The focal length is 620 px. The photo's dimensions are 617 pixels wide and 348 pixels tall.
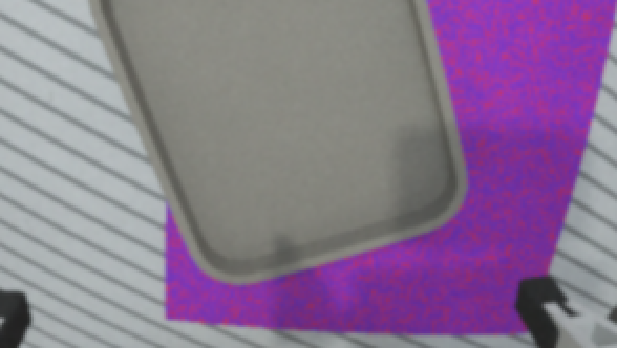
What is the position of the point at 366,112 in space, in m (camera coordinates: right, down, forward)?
(0.031, -0.033, 0.325)

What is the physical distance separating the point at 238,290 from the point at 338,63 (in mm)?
151

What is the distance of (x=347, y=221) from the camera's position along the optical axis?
351 millimetres

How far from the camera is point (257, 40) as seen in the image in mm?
306

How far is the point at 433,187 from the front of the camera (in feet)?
1.13

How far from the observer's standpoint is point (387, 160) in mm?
337

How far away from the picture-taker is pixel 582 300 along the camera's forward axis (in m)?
0.40

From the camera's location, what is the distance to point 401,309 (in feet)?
1.26

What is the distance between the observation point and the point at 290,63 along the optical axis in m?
0.31

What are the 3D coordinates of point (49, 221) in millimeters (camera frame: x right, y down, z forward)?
(-154, 30, 346)

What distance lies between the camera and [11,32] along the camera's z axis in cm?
29.9
